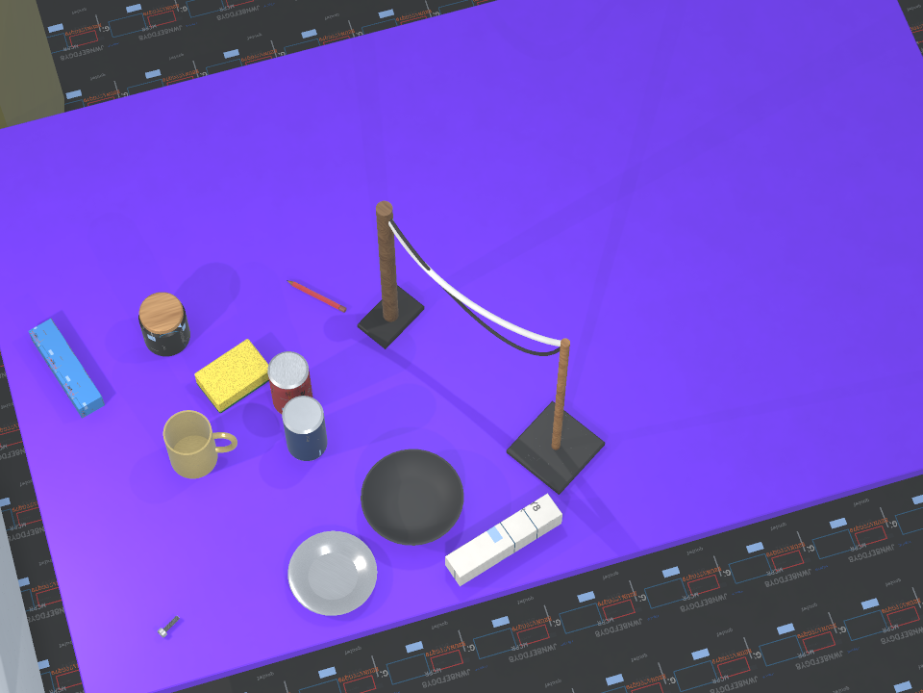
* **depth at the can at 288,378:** 3.82 m.
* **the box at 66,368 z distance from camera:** 3.92 m.
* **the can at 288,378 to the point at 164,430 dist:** 0.21 m.
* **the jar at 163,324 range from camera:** 3.89 m.
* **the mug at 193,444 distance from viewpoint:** 3.90 m.
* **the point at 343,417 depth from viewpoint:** 3.93 m.
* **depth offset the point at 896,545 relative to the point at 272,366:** 0.85 m.
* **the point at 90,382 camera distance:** 3.91 m.
